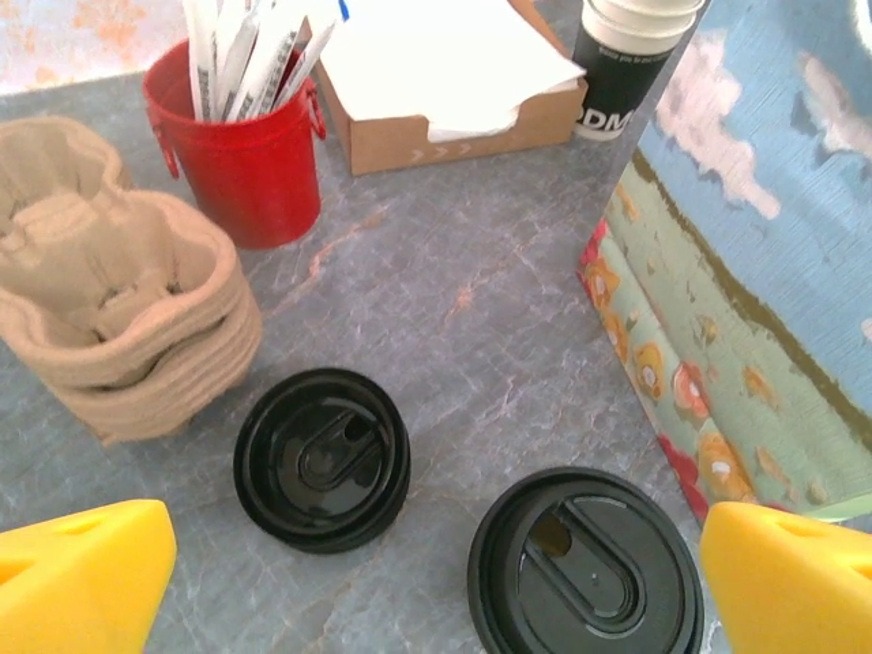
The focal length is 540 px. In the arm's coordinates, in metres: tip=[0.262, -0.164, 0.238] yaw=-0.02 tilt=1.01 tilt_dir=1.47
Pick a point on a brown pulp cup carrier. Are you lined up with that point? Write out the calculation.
Brown pulp cup carrier: pixel (150, 339)
Where the gripper would land if lowered straight down: (391, 616)
Error right in the image ≈ -0.113 m
Error up in the image ≈ 0.100 m
Image right, in the arm's axes = (cos(yaw), sin(yaw)) = (cos(-0.02), sin(-0.02)) = (1.000, -0.020)
Image up, in the arm's axes = (-sin(yaw), cos(yaw)) = (0.020, 1.000)
Move = error right × image right + error up × image up = -0.113 × (1.000, -0.020) + 0.100 × (0.020, 1.000) = (-0.111, 0.102) m
Goal = tip + move = (0.262, -0.164) + (-0.111, 0.102) = (0.151, -0.062) m
Length of the move = √((-0.111)² + 0.102²) = 0.151 m
Lined up (within 0.02 m)? 0.151 ≥ 0.02, so no
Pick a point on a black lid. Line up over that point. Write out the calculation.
Black lid: pixel (582, 568)
Where the gripper would land if lowered straight down: (391, 616)
Error right in the image ≈ 0.067 m
Error up in the image ≈ 0.008 m
Image right, in the arm's axes = (cos(yaw), sin(yaw)) = (cos(-0.02), sin(-0.02)) = (1.000, -0.020)
Image up, in the arm's axes = (-sin(yaw), cos(yaw)) = (0.020, 1.000)
Move = error right × image right + error up × image up = 0.067 × (1.000, -0.020) + 0.008 × (0.020, 1.000) = (0.067, 0.007) m
Goal = tip + move = (0.262, -0.164) + (0.067, 0.007) = (0.329, -0.157) m
Length of the move = √(0.067² + 0.007²) = 0.067 m
Already lined up (within 0.02 m)? 0.067 ≥ 0.02, so no
